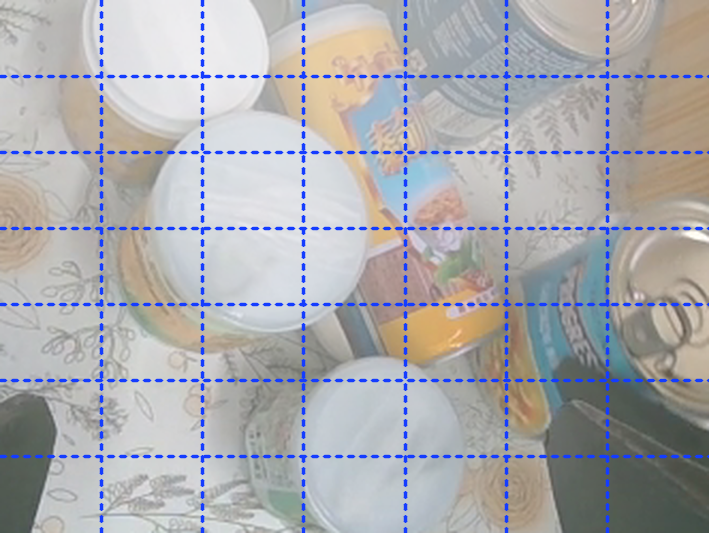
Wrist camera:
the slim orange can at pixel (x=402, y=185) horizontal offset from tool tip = Right: 40 mm.
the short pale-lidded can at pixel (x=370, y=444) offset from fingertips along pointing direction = 73 mm.
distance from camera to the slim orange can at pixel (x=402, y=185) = 325 mm.
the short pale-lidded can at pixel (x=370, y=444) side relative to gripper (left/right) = Right.
